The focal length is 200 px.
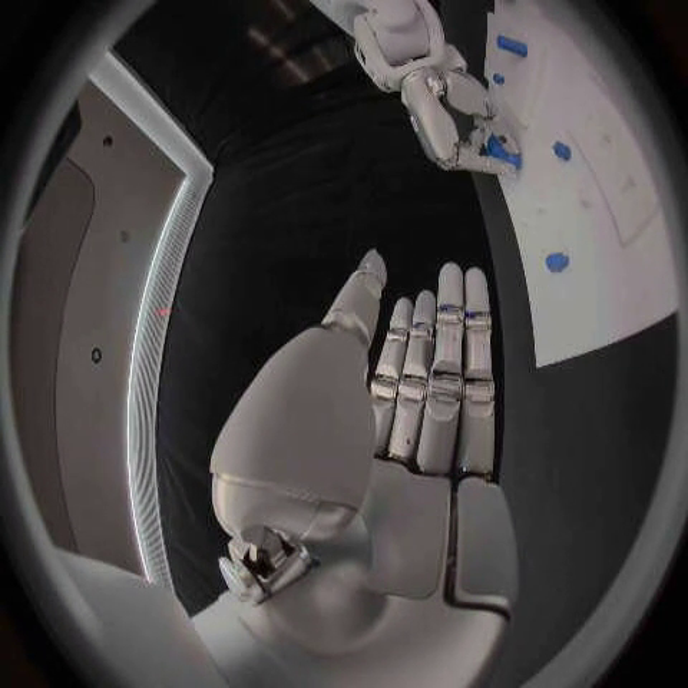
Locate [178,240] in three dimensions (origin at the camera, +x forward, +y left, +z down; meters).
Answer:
(1.130, 1.336, -0.662)

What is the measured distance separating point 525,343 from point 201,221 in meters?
1.957

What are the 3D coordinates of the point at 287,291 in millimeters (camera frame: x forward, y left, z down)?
(803, 254, -180)

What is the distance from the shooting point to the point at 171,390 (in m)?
0.875

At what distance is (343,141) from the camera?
0.967m

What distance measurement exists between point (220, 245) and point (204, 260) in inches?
6.00

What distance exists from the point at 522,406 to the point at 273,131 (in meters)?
2.088

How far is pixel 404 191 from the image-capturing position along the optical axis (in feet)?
2.433

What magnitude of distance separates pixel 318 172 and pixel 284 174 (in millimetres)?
276

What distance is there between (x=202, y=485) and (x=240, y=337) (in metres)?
0.606

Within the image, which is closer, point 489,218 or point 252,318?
point 489,218

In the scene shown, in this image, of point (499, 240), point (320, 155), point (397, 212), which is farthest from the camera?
point (320, 155)

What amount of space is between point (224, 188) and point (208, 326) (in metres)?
1.075

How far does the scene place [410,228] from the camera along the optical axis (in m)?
0.693

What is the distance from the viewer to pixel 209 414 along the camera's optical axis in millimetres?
765

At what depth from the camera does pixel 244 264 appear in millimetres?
924

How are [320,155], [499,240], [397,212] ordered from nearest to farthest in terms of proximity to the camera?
[499,240] → [397,212] → [320,155]

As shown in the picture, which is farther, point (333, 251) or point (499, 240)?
point (333, 251)

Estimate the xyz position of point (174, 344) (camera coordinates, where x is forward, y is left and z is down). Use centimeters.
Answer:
(95.8, 109.4, 0.1)

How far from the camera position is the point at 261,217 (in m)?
0.989

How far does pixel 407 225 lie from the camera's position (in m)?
0.699

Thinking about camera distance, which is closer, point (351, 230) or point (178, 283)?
point (351, 230)

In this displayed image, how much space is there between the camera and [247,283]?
2.900ft
